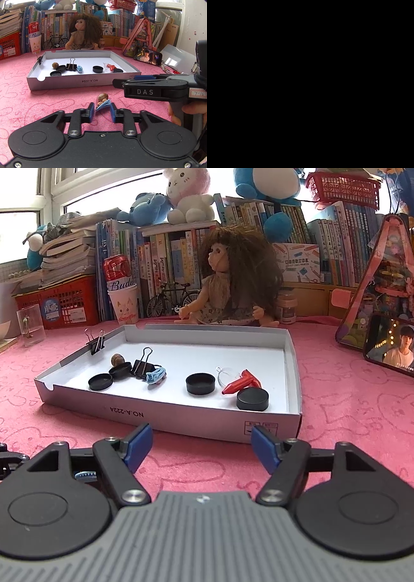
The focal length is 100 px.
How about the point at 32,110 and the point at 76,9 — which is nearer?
the point at 32,110

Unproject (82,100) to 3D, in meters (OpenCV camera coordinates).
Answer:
(-0.041, 0.038, 0.188)

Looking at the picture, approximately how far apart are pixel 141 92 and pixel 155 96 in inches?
0.76

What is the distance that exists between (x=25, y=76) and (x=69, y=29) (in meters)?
0.389

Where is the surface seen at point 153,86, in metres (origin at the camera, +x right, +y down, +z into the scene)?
(0.059, 0.005, 0.103)

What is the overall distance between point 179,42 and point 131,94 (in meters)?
0.776

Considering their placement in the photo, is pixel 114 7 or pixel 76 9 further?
pixel 114 7

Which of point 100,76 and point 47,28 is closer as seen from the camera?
point 100,76

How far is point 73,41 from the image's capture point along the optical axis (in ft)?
1.591

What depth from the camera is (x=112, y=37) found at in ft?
2.030

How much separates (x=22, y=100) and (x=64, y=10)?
1.813 ft

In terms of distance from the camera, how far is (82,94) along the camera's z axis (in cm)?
20.4

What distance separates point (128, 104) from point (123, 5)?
731 mm

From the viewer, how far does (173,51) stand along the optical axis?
56.5 cm

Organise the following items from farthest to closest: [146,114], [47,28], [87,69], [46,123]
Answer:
[47,28], [87,69], [146,114], [46,123]

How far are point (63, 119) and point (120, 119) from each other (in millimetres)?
61

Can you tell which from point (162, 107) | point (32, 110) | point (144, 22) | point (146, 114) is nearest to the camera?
point (146, 114)

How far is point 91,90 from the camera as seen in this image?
0.218 m

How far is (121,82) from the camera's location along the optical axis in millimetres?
162

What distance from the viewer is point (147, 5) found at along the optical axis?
1.825 ft

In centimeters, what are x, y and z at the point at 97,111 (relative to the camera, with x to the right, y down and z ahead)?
(-1.0, 5.4, 16.8)

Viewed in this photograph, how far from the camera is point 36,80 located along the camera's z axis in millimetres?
171

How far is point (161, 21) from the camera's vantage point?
739 millimetres
